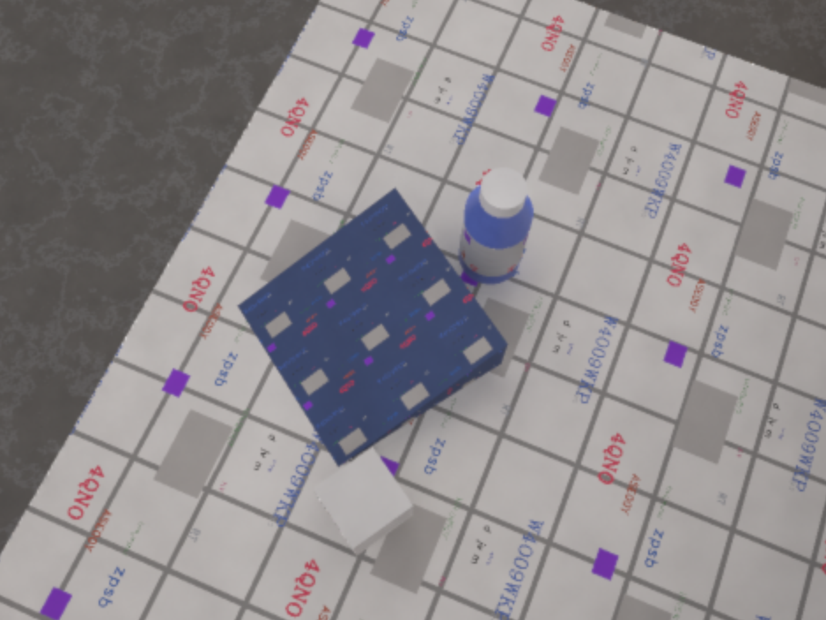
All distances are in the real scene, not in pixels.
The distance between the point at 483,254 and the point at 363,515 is 19.4 centimeters.
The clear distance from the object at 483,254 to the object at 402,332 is 1.8 centimeters.
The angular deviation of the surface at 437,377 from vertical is 72°.
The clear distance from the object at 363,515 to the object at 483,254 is 15.3 centimeters.
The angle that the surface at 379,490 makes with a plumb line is 90°.
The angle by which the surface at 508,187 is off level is 0°.
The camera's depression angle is 69°.
